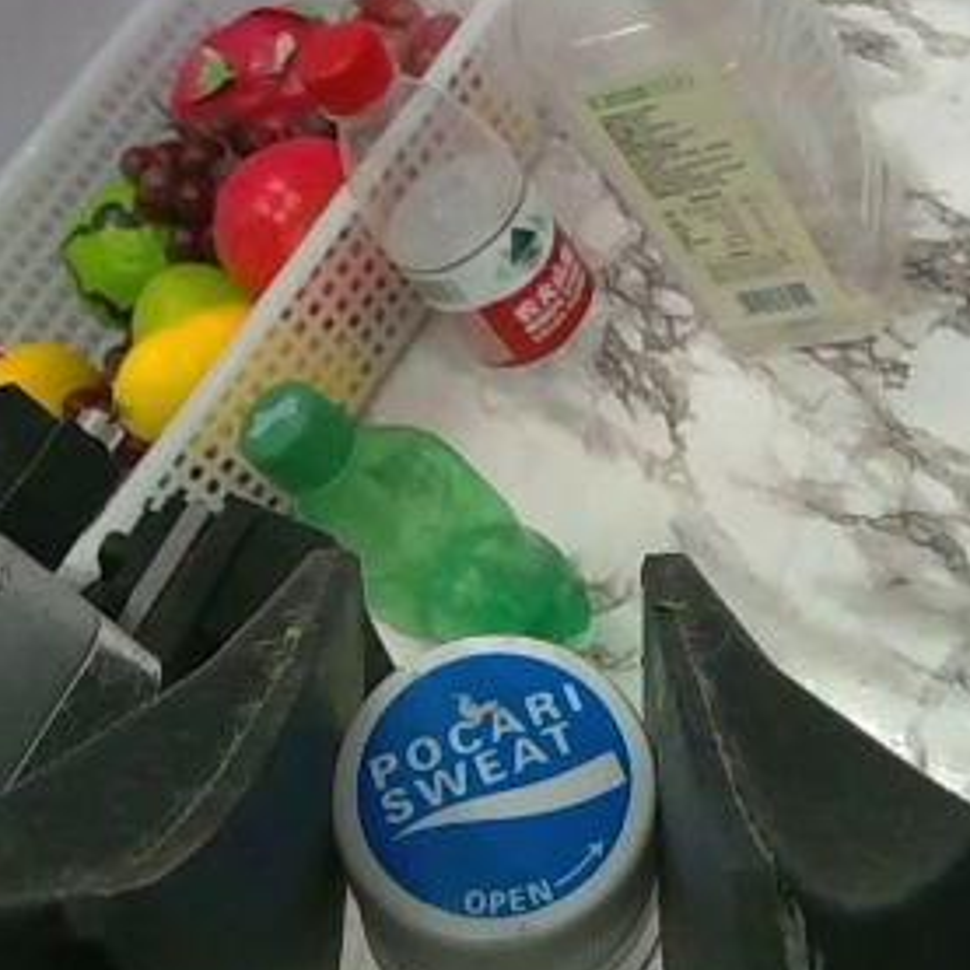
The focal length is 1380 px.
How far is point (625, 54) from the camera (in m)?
0.419
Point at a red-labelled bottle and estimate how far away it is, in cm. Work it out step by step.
Position in the image: (456, 215)
Endpoints: (375, 238), (508, 148)
Span in the image = sqrt((508 - 375)^2 + (238 - 148)^2) = 161 px
Actual span: about 6.2 cm
Depth = focal length * actual span / span in the image = 1380 * 6.2 / 161 = 53.1 cm
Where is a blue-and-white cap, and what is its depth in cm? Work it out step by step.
Position in the image: (495, 768)
Endpoints: (341, 842), (649, 835)
Span in the image = sqrt((649 - 341)^2 + (842 - 835)^2) = 308 px
Actual span: about 2.7 cm
Depth = focal length * actual span / span in the image = 1380 * 2.7 / 308 = 12.1 cm
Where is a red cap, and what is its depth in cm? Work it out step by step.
Position in the image: (348, 68)
Endpoints: (315, 35), (379, 99)
Span in the image = sqrt((379 - 315)^2 + (99 - 35)^2) = 91 px
Actual span: about 3.2 cm
Depth = focal length * actual span / span in the image = 1380 * 3.2 / 91 = 48.5 cm
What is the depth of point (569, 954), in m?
0.117
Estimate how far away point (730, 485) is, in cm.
52.2
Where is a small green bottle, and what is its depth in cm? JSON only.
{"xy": [449, 558], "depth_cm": 45.4}
